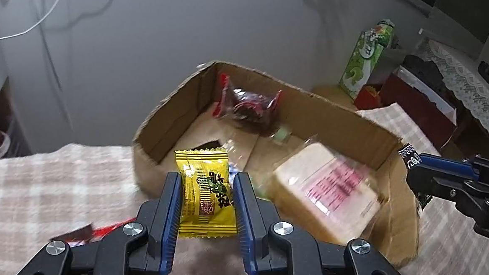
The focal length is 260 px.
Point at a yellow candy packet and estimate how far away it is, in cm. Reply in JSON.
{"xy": [206, 195], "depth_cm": 11.2}
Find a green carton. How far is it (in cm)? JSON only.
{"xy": [368, 53], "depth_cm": 76.7}
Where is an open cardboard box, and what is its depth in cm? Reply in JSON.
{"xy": [162, 124], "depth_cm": 23.9}
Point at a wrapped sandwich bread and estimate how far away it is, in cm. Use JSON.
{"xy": [329, 191], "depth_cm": 19.8}
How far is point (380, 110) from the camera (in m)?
0.399
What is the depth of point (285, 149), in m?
0.291
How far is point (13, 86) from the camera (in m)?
0.546
